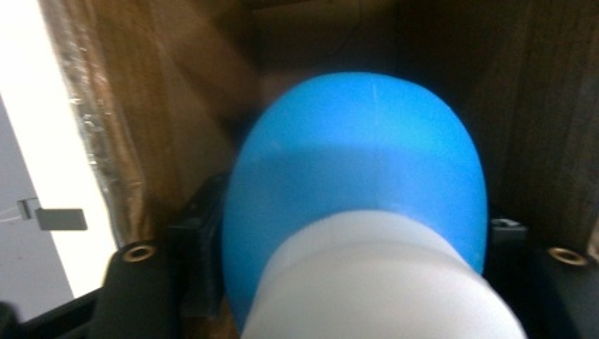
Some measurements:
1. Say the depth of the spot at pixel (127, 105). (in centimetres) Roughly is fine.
7 cm, roughly.
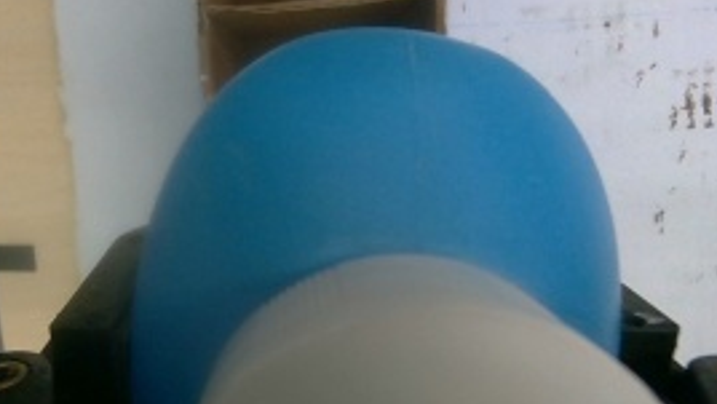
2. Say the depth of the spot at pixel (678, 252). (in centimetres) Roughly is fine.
44 cm, roughly.
